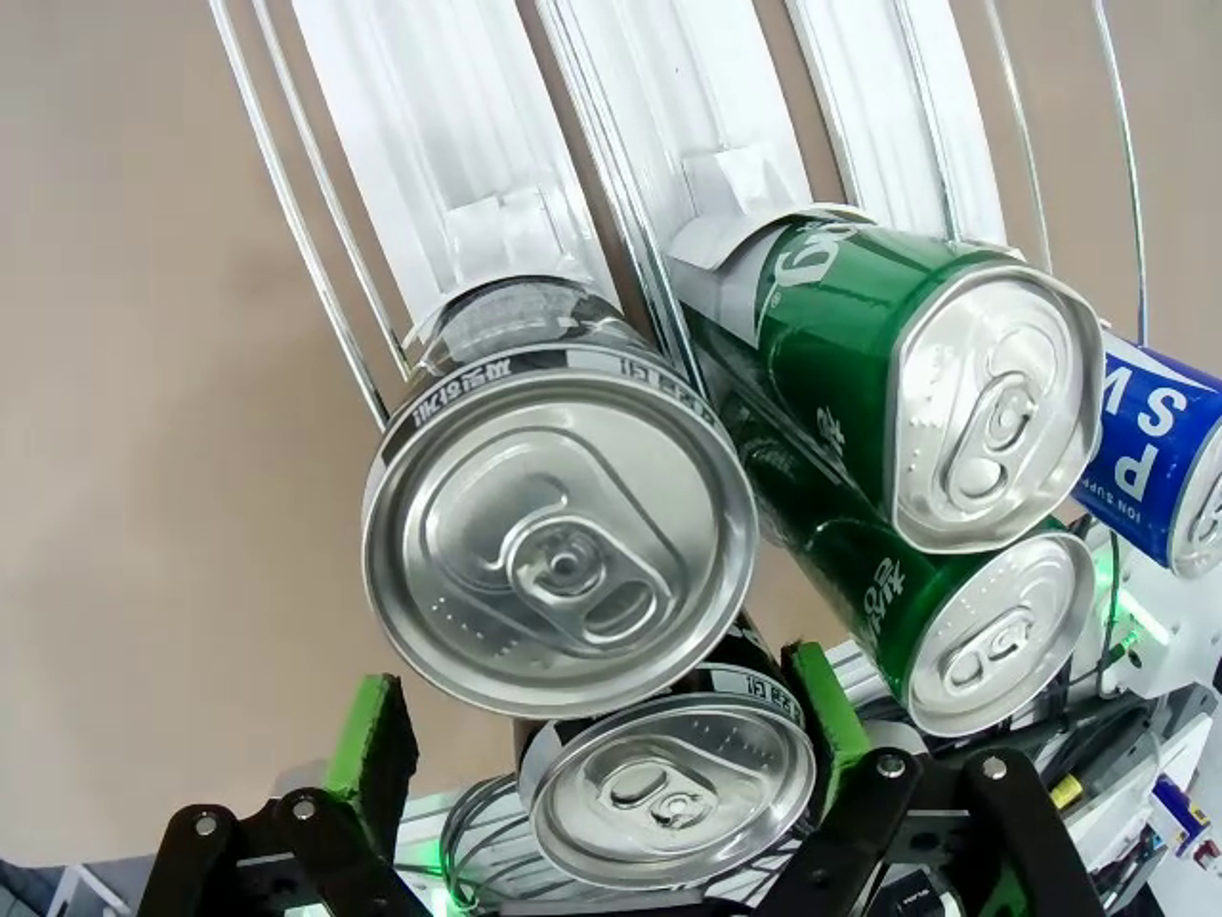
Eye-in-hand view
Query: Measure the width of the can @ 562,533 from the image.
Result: The true width of the can @ 562,533 is 5.4 centimetres.
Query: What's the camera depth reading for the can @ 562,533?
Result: The z-distance from the camera to the can @ 562,533 is 9.0 centimetres.
